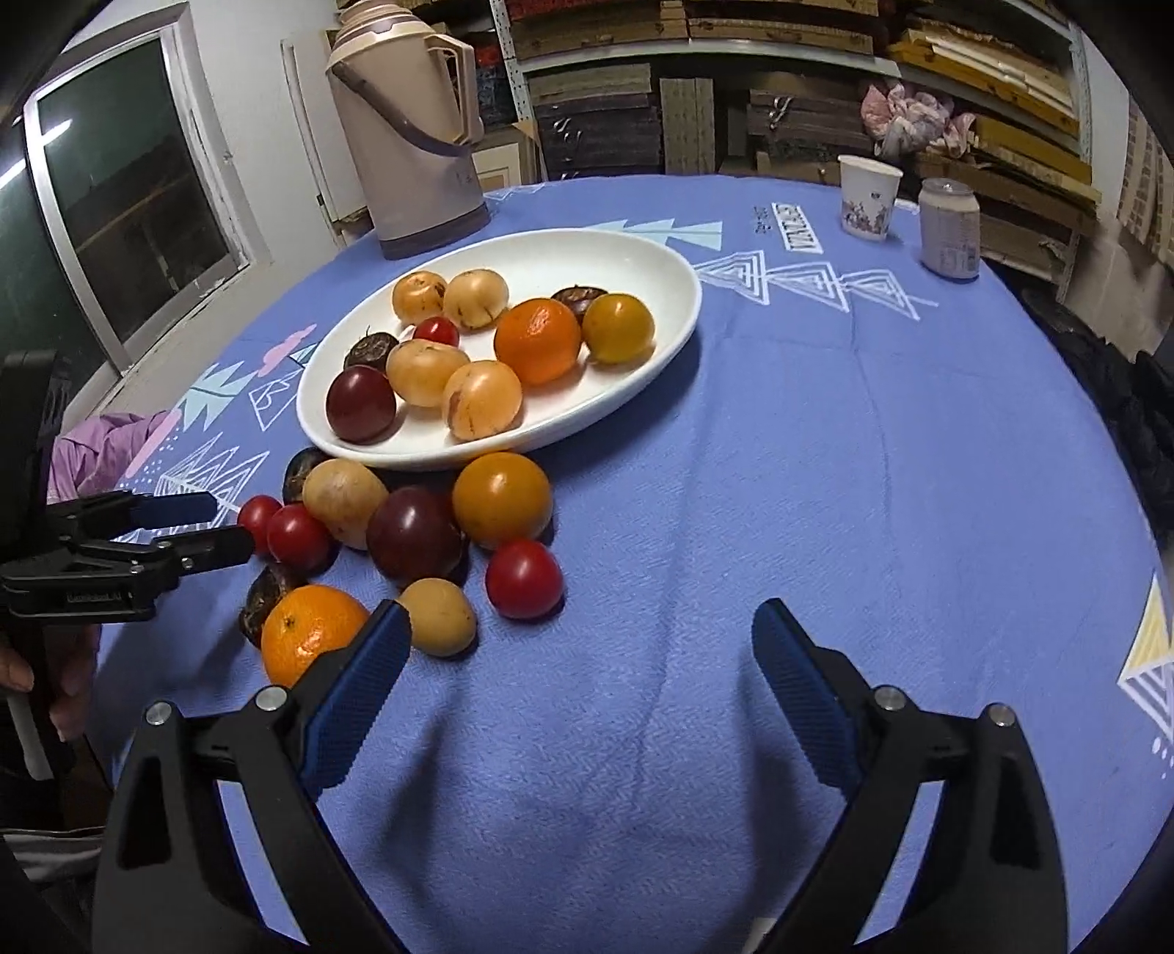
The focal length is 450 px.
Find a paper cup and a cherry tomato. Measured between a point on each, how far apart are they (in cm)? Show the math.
Paper cup: at (870, 183), depth ≈ 30.0 cm
Cherry tomato: at (523, 577), depth ≈ 14.6 cm
Difference across the image ≈ 44.7 cm
Depth difference = 30.0 - 14.6 = 15.4 cm
Total distance = √(difference across the image² + depth difference²) = √(44.7² + 15.4²) = 47.3 cm
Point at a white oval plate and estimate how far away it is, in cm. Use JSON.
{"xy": [536, 263], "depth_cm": 33.2}
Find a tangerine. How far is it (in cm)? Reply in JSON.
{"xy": [536, 339], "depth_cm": 20.9}
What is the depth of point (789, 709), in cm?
8.9
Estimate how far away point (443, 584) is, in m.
0.149
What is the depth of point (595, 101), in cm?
100.1
